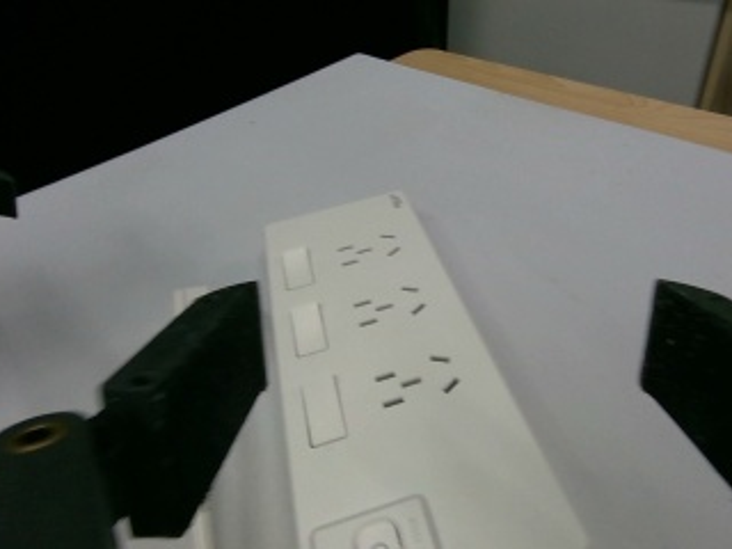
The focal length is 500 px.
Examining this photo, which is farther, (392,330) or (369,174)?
(369,174)

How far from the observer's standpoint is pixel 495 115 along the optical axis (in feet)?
1.301

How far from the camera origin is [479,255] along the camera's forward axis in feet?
0.904

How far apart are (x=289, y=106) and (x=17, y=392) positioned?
322 millimetres

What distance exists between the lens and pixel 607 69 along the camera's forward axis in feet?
4.196

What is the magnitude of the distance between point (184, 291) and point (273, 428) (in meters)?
0.079

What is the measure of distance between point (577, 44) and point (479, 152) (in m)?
1.186

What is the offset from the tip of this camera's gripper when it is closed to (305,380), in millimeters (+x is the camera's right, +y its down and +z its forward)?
(-43, 36, 92)

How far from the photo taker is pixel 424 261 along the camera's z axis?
243 mm

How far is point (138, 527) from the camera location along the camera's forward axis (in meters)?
0.072

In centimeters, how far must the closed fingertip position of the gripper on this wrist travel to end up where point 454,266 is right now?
16.5

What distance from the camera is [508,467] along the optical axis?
160mm

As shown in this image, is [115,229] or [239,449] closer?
[239,449]

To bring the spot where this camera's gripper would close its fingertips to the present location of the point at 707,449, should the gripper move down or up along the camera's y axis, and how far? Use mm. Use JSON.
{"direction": "down", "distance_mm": 25}

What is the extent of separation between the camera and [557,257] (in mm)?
263

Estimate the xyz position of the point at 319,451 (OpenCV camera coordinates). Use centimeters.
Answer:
(-1.6, 6.3, 17.8)

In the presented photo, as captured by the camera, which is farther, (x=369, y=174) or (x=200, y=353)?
(x=369, y=174)

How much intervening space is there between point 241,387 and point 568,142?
0.326 meters

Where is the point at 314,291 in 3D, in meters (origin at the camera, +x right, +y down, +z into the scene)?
(-0.024, 0.008, 0.241)

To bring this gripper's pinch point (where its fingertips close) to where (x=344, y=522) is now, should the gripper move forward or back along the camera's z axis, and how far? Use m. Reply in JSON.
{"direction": "forward", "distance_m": 0.046}

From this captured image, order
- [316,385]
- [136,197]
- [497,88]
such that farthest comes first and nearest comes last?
[497,88] → [136,197] → [316,385]

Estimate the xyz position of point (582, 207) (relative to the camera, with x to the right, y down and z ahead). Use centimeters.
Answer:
(13.1, -4.1, 29.1)

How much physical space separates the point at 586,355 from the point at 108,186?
37.8cm

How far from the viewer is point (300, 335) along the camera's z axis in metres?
0.220

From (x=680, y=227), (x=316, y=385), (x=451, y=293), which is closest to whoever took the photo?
(x=316, y=385)

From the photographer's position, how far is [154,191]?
396 millimetres

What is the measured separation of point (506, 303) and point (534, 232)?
0.059 metres
